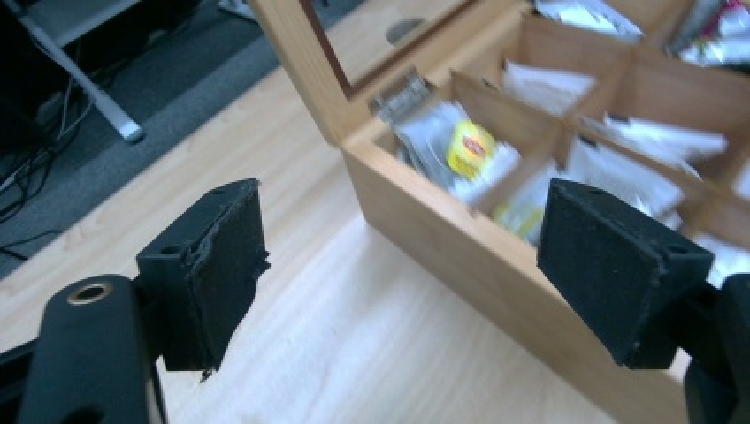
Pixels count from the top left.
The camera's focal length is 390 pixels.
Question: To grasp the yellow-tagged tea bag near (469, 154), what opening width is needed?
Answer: Approximately 2.3 cm.

